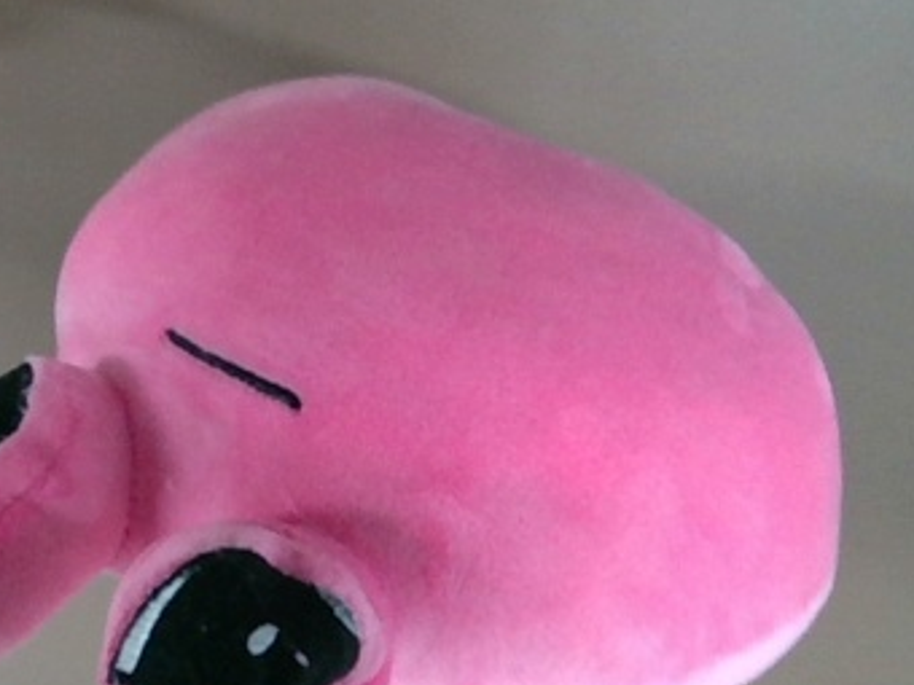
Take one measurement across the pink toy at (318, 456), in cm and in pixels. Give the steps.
Actual size ≈ 14.2 cm
Endpoints: (60, 344), (777, 657)
Size in the image = √((777 - 60)² + (657 - 344)²) = 782 px
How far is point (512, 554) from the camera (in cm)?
16.9
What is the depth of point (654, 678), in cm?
17.5
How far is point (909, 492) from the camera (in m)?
0.471
